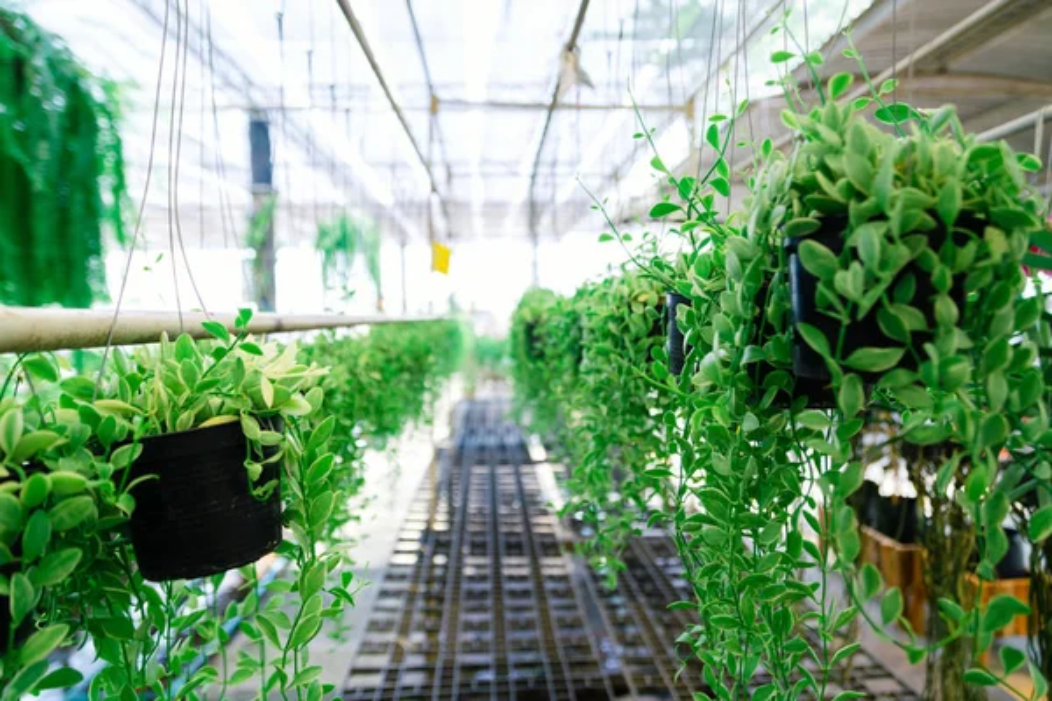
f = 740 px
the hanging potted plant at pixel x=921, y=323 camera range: 23.0 in
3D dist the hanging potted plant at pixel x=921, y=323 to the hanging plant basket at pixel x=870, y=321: 1.6 in
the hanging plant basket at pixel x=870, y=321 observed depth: 24.4 in
